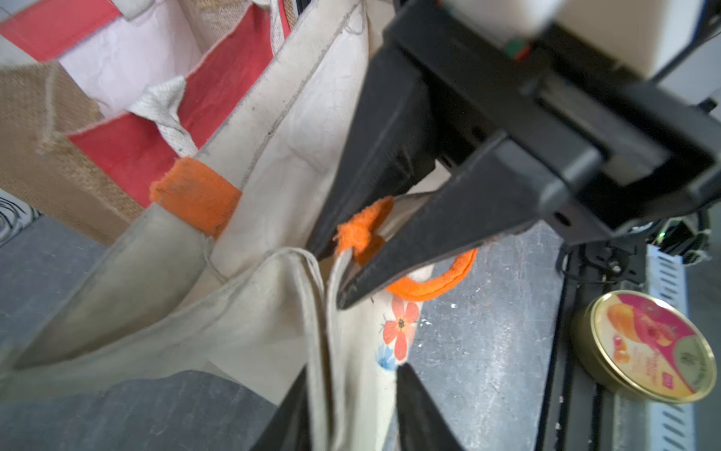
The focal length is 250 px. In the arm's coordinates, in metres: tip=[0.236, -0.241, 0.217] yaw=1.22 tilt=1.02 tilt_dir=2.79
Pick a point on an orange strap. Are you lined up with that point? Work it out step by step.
Orange strap: at (356, 232)
Where the gripper would land if it went straight down: (357, 384)
Offset right in the image ~ -0.001 m
Offset up in the image ~ 0.043 m
Image right, in the arm's axes = (cos(yaw), sin(yaw)) = (cos(1.22), sin(1.22)) = (0.344, 0.939)
Image up, in the arm's axes = (-sin(yaw), cos(yaw)) = (-0.939, 0.344)
Move = offset right * image right + offset up * image up = -0.001 * (0.344, 0.939) + 0.043 * (-0.939, 0.344) = (-0.041, 0.014) m
New position = tip + move = (0.236, -0.241) + (-0.041, 0.014) = (0.195, -0.227) m
Length of the move = sqrt((-0.041)**2 + 0.014**2) = 0.043 m
Lined up (within 0.02 m)? 0.043 >= 0.02, so no
